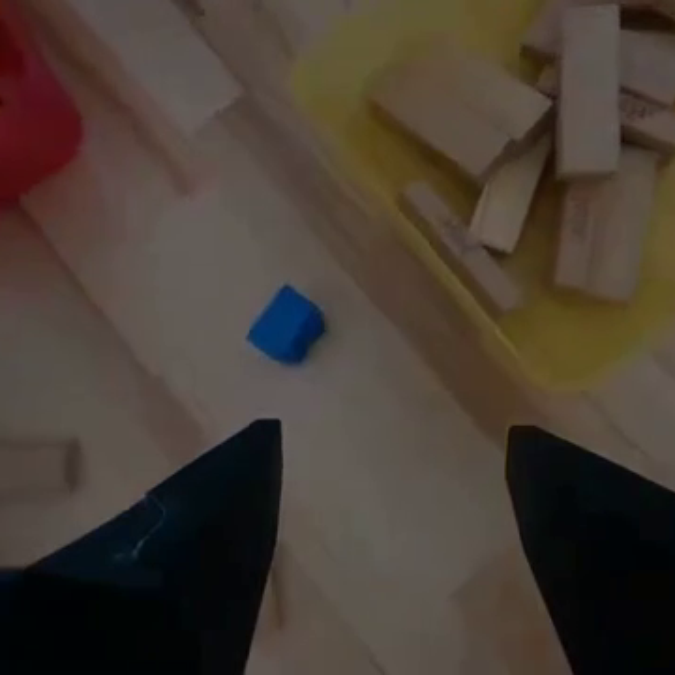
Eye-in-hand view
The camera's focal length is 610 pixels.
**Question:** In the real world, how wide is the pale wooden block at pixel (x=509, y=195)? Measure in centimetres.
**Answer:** 2.3 cm.

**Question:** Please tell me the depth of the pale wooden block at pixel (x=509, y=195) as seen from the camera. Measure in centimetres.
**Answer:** 29.4 cm.

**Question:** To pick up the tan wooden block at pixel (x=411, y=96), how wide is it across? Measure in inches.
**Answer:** 1.1 in.

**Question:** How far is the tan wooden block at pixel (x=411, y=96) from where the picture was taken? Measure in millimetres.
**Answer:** 300 mm.

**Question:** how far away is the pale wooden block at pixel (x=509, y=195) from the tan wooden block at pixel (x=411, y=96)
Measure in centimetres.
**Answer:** 6.9 cm.

